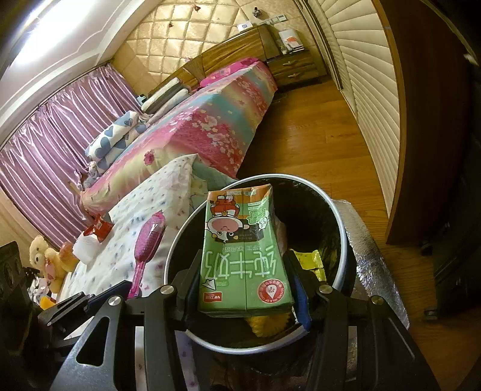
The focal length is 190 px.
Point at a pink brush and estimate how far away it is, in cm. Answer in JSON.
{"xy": [151, 234], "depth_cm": 15.1}
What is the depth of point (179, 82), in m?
1.585
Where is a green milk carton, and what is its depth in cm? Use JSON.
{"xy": [243, 273], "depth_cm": 9.1}
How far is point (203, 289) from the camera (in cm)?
8.6
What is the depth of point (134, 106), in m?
2.597
